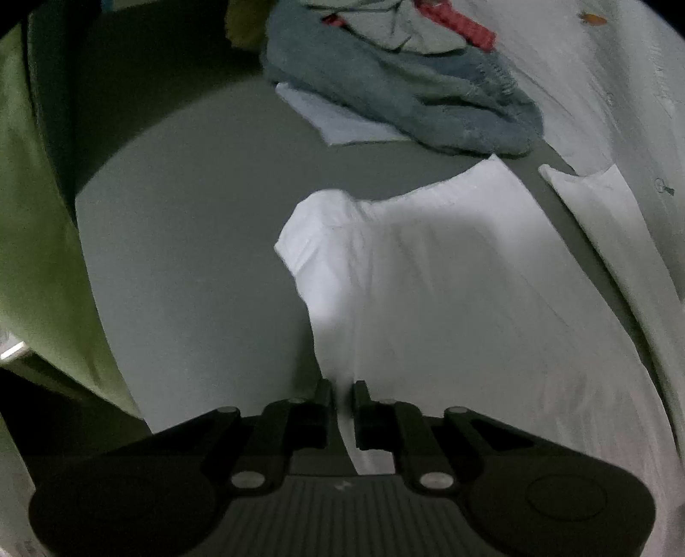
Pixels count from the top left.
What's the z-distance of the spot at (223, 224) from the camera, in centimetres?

I'd say 20.9 cm.

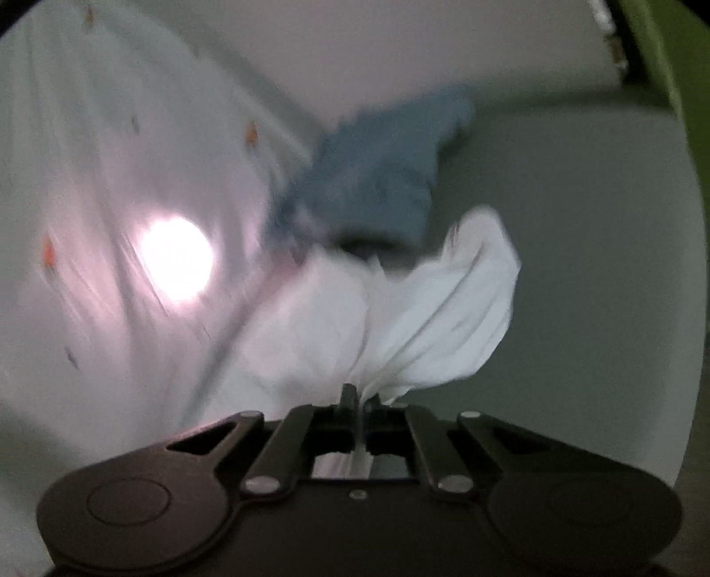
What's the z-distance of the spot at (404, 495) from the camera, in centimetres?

I'd say 5.4 cm.

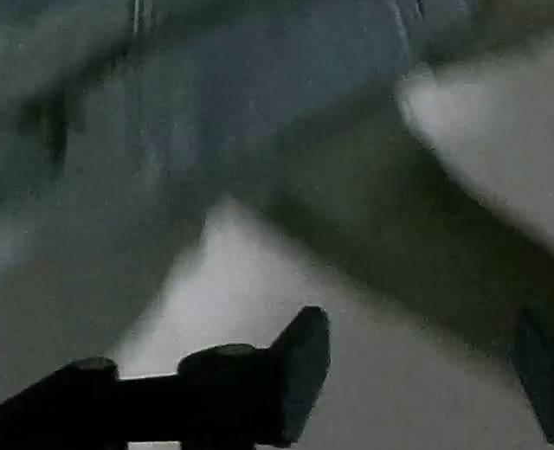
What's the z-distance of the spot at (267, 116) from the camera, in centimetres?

I'd say 24.4 cm.

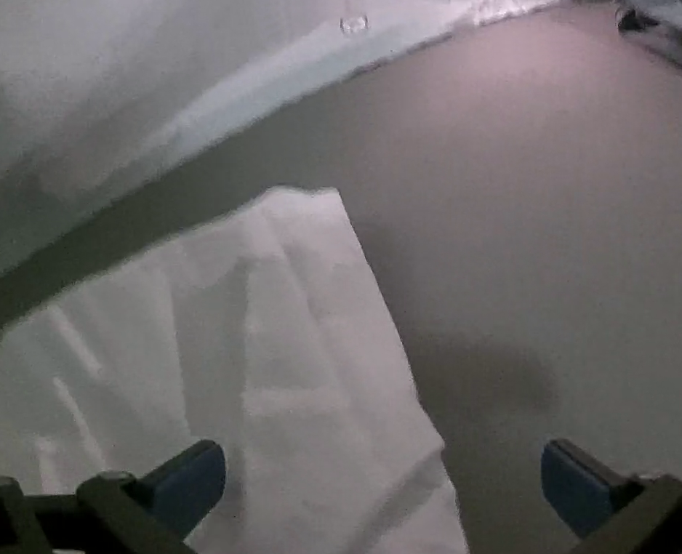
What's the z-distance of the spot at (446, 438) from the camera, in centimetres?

I'd say 21.2 cm.

